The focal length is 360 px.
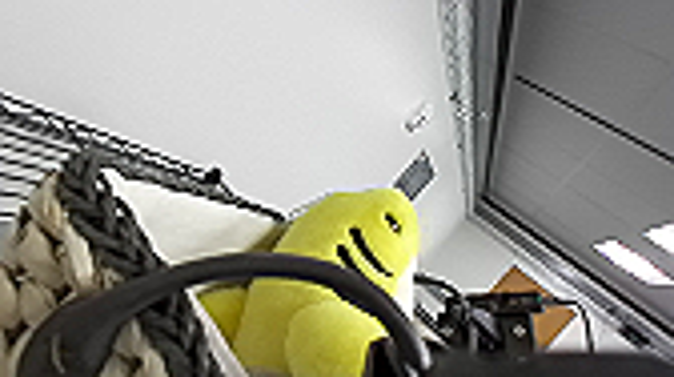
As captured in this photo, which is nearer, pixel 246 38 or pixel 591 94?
pixel 246 38

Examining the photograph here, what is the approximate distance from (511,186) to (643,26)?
105.91 inches

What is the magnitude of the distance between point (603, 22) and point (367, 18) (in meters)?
1.022

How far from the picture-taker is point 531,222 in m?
4.279

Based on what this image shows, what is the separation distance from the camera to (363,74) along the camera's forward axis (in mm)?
1045

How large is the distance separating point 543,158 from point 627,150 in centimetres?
77.9

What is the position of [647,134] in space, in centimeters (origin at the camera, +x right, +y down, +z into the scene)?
(144.2, -29.4, 163.5)

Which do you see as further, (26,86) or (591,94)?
(591,94)

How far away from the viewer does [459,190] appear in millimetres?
3117

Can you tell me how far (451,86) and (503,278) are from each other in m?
3.445

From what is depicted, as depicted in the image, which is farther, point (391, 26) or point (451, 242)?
point (451, 242)

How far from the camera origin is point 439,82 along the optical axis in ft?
4.741

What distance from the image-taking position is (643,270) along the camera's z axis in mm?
3011

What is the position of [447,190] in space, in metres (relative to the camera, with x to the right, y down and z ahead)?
(0.881, -0.062, 2.762)

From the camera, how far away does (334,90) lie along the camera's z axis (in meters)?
1.001

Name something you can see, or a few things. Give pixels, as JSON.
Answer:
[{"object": "dark loop handle", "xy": [230, 274]}]

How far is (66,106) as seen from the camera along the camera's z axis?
0.555m

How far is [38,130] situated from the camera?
1.757 ft
